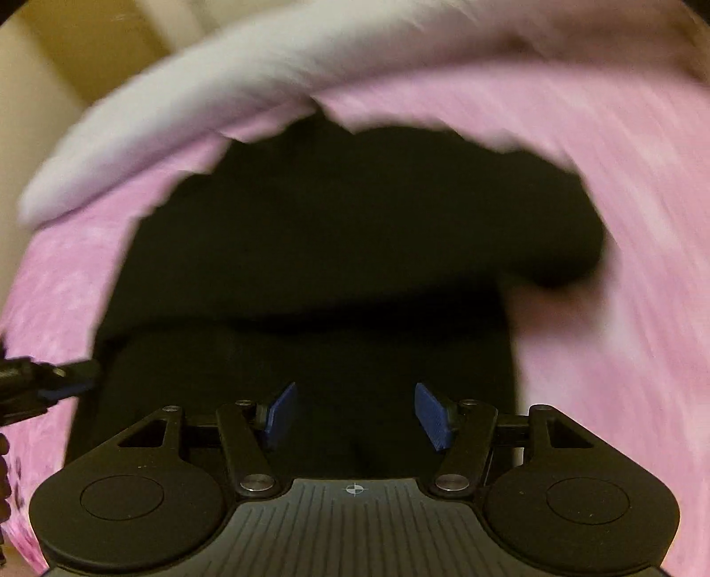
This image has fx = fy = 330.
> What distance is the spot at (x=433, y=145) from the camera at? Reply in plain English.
The camera sees the spot at (x=433, y=145) at a depth of 32.6 centimetres.
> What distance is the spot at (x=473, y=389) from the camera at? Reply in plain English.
The camera sees the spot at (x=473, y=389) at a depth of 21.2 centimetres.
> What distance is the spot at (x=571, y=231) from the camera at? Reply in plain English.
The camera sees the spot at (x=571, y=231) at a depth of 22.2 centimetres.
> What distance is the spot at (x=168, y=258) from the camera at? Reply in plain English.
The camera sees the spot at (x=168, y=258) at a depth of 36.3 centimetres.
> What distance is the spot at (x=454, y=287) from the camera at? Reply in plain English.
The camera sees the spot at (x=454, y=287) at a depth of 23.4 centimetres.
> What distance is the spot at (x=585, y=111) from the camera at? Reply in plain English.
The camera sees the spot at (x=585, y=111) at a depth of 31.3 centimetres.
